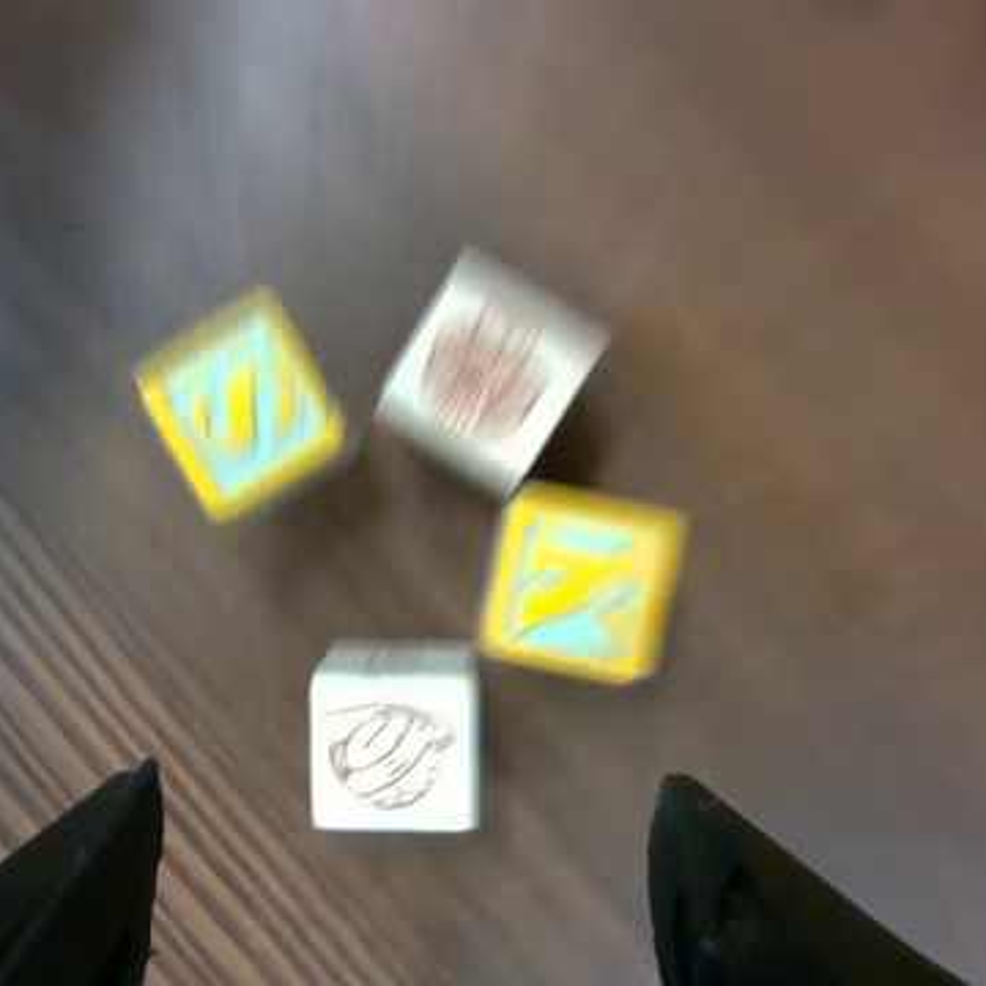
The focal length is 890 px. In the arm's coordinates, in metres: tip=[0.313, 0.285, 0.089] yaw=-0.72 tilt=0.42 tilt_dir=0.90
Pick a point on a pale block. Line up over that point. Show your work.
Pale block: at (393, 686)
Spot straight below the gripper: (415, 677)
Offset right in the picture ≈ -0.004 m
Offset up in the picture ≈ -0.001 m
Picture right, in the arm's axes = (cos(yaw), sin(yaw)) = (cos(-0.72), sin(-0.72)) = (0.752, -0.659)
Picture up, in the arm's axes = (-sin(yaw), cos(yaw)) = (0.659, 0.752)
Move = offset right × picture right + offset up × picture up = -0.004 × (0.752, -0.659) + (-0.001) × (0.659, 0.752) = (-0.004, 0.002) m
Goal = tip + move = (0.313, 0.285) + (-0.004, 0.002) = (0.309, 0.287) m
Length of the move = √((-0.004)² + 0.002²) = 0.004 m
Lined up before moving (within 0.02 m)? 0.004 < 0.02, so yes
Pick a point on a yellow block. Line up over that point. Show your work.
Yellow block: at (587, 557)
Spot straight below the gripper: (415, 677)
Offset right in the picture ≈ 0.031 m
Offset up in the picture ≈ 0.023 m
Picture right, in the arm's axes = (cos(yaw), sin(yaw)) = (cos(-0.72), sin(-0.72)) = (0.752, -0.659)
Picture up, in the arm's axes = (-sin(yaw), cos(yaw)) = (0.659, 0.752)
Move = offset right × picture right + offset up × picture up = 0.031 × (0.752, -0.659) + 0.023 × (0.659, 0.752) = (0.038, -0.003) m
Goal = tip + move = (0.313, 0.285) + (0.038, -0.003) = (0.351, 0.282) m
Length of the move = √(0.038² + (-0.003)²) = 0.038 m
Lined up before moving (within 0.02 m)? 0.038 ≥ 0.02, so no
